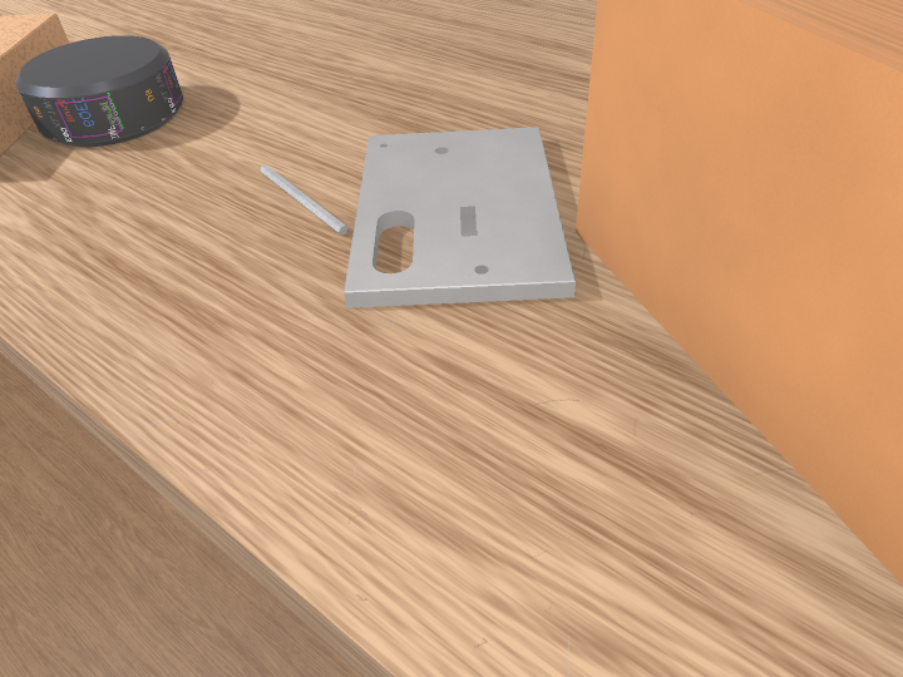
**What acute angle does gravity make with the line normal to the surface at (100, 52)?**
0°

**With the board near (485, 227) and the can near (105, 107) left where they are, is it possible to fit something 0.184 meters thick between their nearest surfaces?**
no

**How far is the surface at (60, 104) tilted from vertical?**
1°

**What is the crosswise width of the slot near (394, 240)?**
0.017 meters

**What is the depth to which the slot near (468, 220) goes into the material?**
0.005 meters

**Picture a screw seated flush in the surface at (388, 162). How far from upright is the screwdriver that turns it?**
0°

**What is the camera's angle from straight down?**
46°

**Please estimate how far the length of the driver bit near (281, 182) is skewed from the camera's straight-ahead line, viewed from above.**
37°

